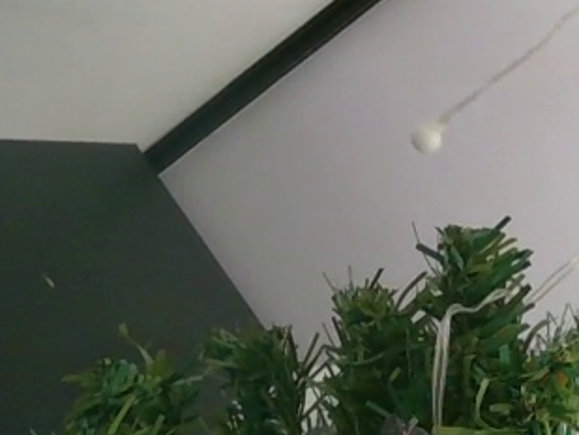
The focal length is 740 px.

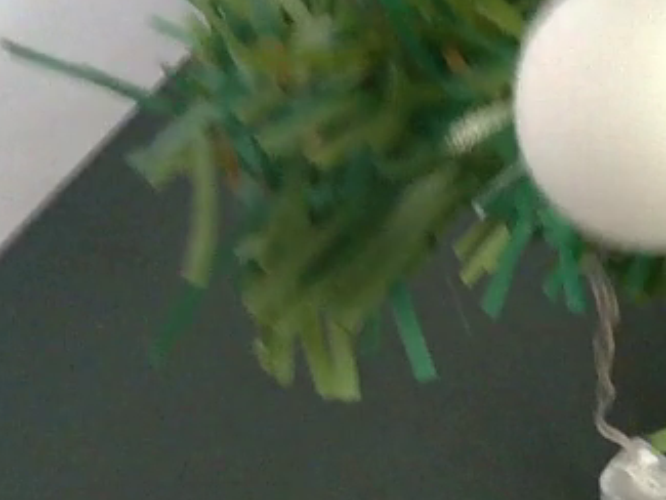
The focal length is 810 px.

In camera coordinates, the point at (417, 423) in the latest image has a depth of 31 centimeters.
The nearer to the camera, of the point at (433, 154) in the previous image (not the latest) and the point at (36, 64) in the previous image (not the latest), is the point at (36, 64) in the previous image (not the latest).
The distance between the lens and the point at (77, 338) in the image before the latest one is 59 centimeters.
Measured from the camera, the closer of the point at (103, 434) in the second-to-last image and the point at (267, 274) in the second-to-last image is the point at (103, 434) in the second-to-last image.
